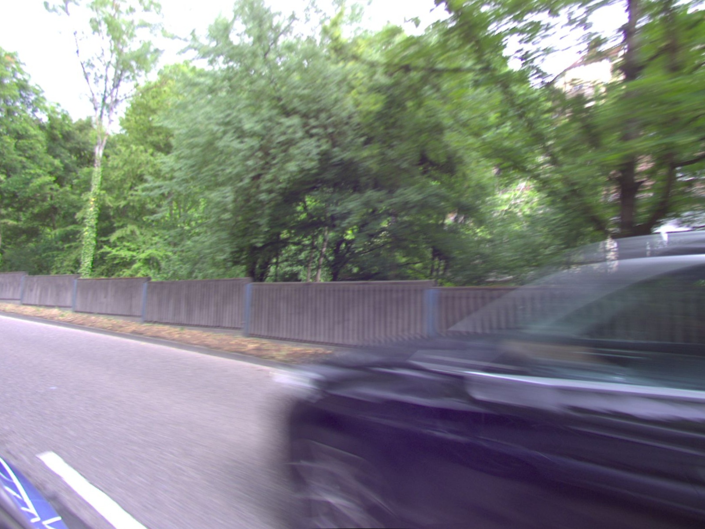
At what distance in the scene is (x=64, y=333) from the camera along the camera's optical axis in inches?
442

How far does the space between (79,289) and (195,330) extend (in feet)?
19.4

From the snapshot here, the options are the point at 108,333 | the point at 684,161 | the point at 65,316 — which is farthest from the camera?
the point at 65,316

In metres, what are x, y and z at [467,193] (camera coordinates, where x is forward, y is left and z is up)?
(9.48, -2.51, 1.50)

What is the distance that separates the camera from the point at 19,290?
51.6ft

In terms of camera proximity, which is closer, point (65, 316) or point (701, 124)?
point (701, 124)

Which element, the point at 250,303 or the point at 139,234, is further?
the point at 139,234

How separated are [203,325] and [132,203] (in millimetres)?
17146

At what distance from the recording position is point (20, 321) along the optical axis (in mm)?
14021

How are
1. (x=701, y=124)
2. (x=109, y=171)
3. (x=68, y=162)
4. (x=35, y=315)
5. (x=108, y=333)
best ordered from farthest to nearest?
(x=68, y=162), (x=109, y=171), (x=35, y=315), (x=108, y=333), (x=701, y=124)

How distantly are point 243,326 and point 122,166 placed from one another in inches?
733

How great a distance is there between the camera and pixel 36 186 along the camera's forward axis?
24998mm

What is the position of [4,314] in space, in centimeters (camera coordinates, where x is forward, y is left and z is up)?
(1479, 1142, -160)

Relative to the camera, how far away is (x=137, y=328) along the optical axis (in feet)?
34.8

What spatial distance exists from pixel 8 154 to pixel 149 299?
2336cm

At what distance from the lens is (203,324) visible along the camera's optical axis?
30.0ft

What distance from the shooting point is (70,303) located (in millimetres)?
13293

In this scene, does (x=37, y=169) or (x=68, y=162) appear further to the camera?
(x=68, y=162)

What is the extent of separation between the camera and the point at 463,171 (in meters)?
14.1

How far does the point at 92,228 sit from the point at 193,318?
22013mm

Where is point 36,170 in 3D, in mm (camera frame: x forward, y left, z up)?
(25621, 18026, 5227)

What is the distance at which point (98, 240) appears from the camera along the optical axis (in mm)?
24319

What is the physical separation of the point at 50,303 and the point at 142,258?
864 centimetres
